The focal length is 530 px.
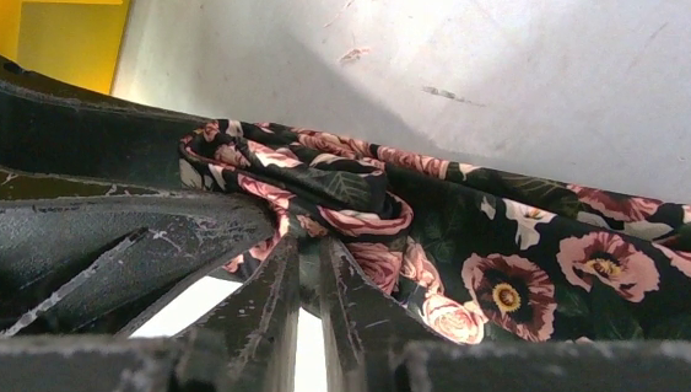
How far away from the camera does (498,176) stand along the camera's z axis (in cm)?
12.7

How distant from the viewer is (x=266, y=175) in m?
0.15

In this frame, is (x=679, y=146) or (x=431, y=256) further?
(x=431, y=256)

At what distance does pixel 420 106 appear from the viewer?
14.1cm

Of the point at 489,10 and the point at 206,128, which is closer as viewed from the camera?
the point at 489,10

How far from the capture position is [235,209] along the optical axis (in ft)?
0.47

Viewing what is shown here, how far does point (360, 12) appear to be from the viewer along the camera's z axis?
146mm

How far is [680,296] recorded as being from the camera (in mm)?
102

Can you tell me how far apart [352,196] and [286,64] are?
0.05 meters

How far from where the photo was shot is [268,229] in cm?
15.0

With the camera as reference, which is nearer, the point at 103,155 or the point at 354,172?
the point at 354,172

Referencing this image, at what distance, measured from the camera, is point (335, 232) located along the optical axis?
0.14m

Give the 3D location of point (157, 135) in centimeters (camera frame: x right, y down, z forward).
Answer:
(-6.2, -2.0, 16.9)

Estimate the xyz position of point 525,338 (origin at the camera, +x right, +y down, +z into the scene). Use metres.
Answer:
(0.041, 0.033, 0.125)

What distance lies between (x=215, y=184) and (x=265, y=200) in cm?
1.9

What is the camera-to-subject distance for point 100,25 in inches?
8.33

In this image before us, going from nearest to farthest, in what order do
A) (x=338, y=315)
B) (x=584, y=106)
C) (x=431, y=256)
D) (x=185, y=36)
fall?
(x=338, y=315) < (x=584, y=106) < (x=431, y=256) < (x=185, y=36)

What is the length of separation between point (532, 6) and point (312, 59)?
0.07m

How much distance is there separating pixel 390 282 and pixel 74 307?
0.09 meters

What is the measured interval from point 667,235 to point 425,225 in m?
0.05

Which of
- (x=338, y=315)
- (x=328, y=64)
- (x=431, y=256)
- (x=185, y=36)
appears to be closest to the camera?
(x=338, y=315)

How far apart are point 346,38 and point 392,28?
16 mm

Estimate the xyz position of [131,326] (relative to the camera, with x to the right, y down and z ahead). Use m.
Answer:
(-0.061, 0.037, 0.147)
